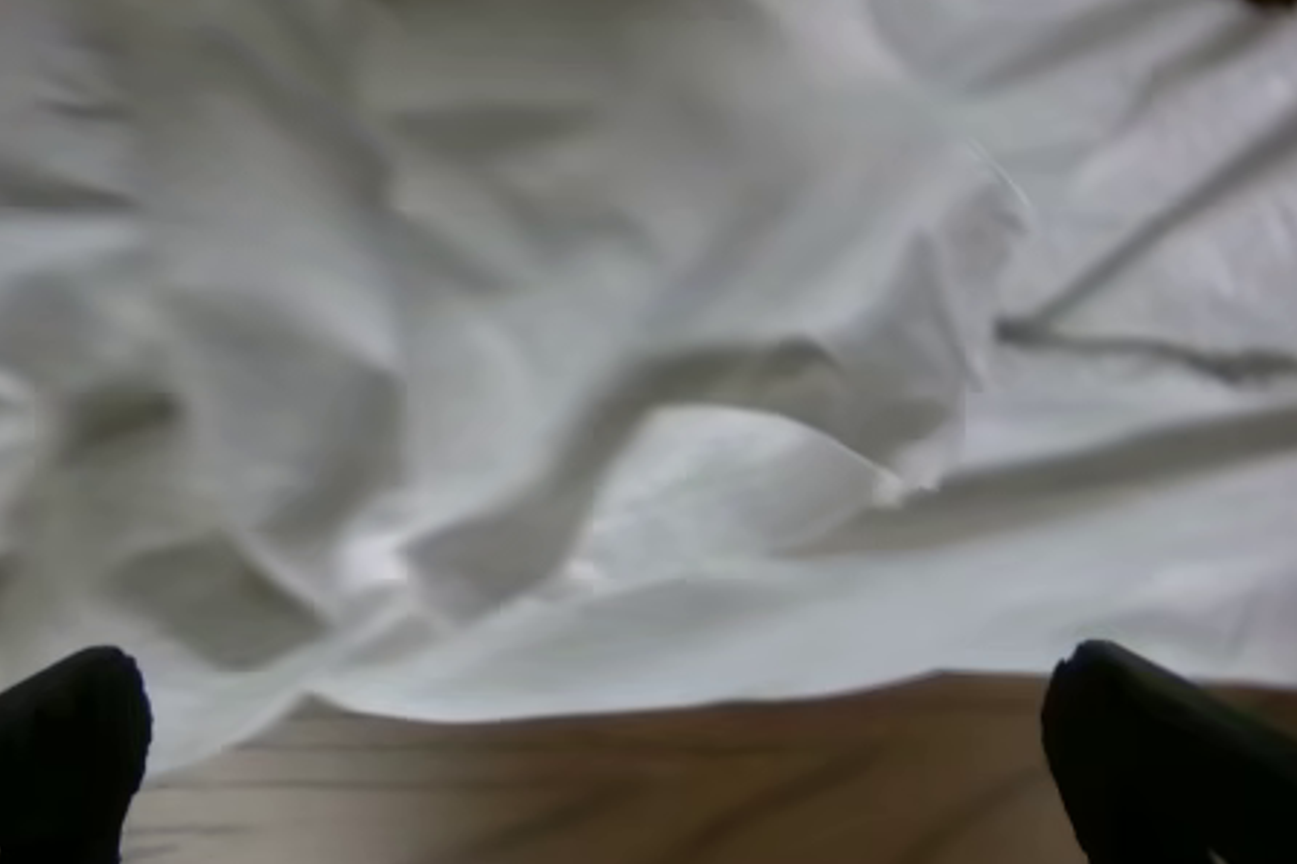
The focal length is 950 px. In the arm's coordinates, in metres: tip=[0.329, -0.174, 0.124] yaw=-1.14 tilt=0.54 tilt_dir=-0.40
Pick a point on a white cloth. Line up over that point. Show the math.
White cloth: pixel (344, 330)
Going straight down, the gripper lands at: (386, 475)
Offset right in the picture ≈ -0.007 m
Offset up in the picture ≈ 0.028 m
Picture right, in the arm's axes = (cos(yaw), sin(yaw)) = (cos(-1.14), sin(-1.14)) = (0.418, -0.909)
Picture up, in the arm's axes = (-sin(yaw), cos(yaw)) = (0.909, 0.418)
Move = offset right * picture right + offset up * picture up = -0.007 * (0.418, -0.909) + 0.028 * (0.909, 0.418) = (0.023, 0.018) m
Target = tip + move = (0.329, -0.174) + (0.023, 0.018) = (0.352, -0.156) m
Distance to move = sqrt(0.023^2 + 0.018^2) = 0.029 m
Lined up to begin with (within 0.02 m)? 0.029 >= 0.02, so no
